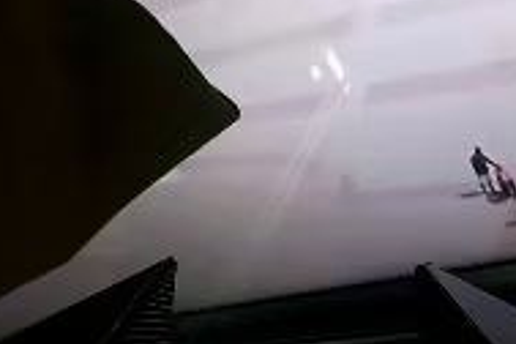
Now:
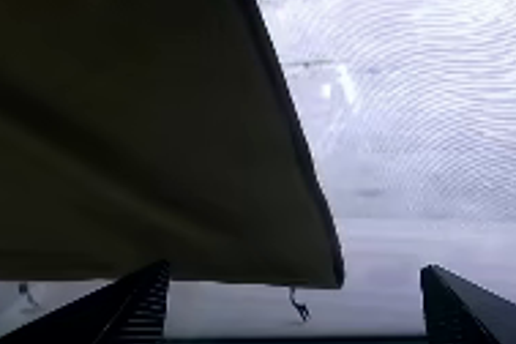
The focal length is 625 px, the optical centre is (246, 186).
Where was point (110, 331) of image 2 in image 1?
on the gripper
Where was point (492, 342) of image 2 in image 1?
on the gripper
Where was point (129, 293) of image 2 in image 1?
on the gripper
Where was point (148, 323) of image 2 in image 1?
on the gripper
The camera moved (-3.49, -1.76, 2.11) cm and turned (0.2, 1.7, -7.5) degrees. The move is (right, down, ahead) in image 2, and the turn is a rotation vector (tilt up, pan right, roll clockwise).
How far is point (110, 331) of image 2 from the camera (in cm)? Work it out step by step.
Match in image 1: it moves with the camera, so can't triangulate
Estimated depth ≈ 12.9 cm
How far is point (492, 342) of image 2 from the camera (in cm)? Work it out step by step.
Match in image 1: it moves with the camera, so can't triangulate
Estimated depth ≈ 12.4 cm
